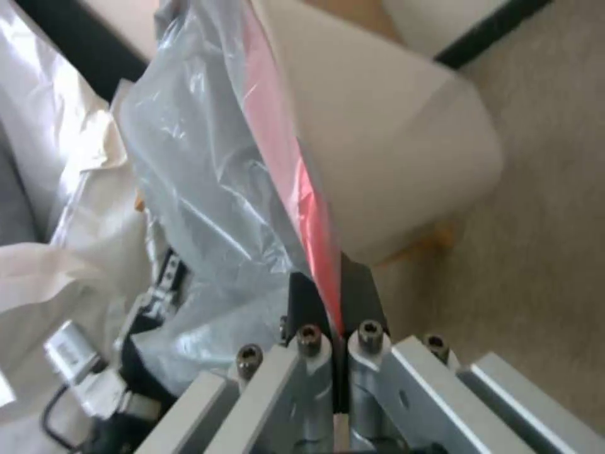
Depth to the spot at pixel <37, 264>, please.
It's 16.2 in away.
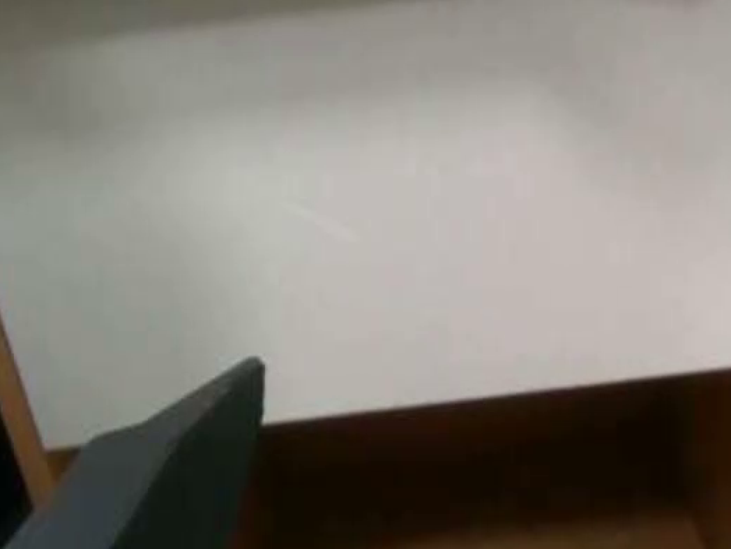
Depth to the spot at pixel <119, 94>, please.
It's 10.6 in away.
